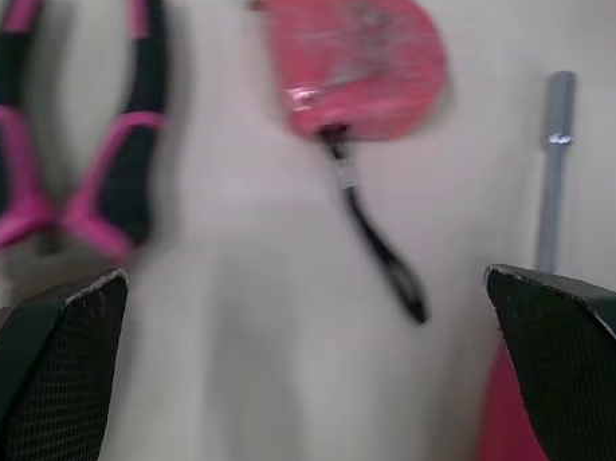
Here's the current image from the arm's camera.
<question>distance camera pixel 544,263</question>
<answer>Depth: 169 mm.</answer>
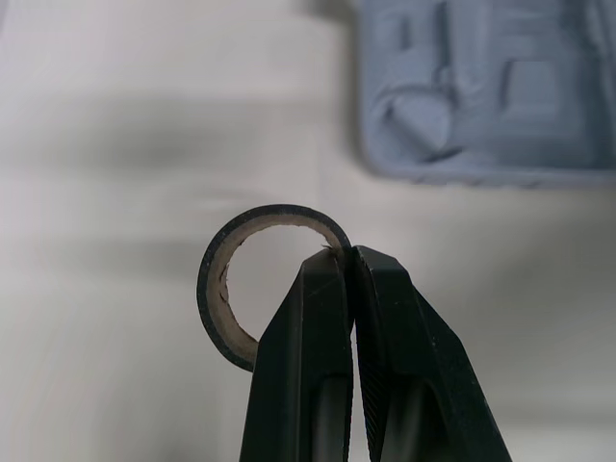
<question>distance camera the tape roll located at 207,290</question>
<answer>Depth: 88 mm.</answer>
